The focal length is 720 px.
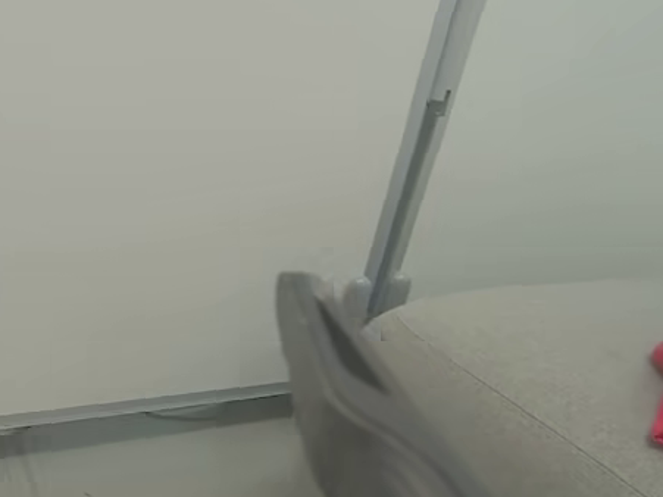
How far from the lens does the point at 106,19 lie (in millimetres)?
684

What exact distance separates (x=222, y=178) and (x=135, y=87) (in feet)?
0.535

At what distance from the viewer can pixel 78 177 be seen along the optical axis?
73.4 centimetres

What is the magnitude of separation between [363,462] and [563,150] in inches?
46.15

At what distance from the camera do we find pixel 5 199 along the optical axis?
692mm

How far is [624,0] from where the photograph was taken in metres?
1.122

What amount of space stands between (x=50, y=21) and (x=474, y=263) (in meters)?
0.756

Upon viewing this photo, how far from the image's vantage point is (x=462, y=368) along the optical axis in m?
0.645

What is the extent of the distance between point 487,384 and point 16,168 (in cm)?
48.1

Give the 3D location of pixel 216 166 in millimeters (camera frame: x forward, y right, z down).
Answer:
(835, -132, -95)

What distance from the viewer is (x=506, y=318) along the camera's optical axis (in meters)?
0.705

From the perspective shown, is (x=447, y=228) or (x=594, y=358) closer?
(x=594, y=358)

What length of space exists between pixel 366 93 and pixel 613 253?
0.665 m

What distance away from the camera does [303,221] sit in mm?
949

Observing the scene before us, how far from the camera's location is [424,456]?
3.07 inches

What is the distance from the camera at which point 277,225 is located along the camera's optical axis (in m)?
0.927

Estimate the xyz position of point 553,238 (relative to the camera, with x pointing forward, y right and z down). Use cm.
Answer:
(127.3, 34.4, -1.6)

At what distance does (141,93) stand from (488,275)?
26.72 inches

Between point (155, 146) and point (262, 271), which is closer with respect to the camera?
point (155, 146)

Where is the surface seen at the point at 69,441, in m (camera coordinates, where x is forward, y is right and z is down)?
(0.915, -0.344, 0.261)
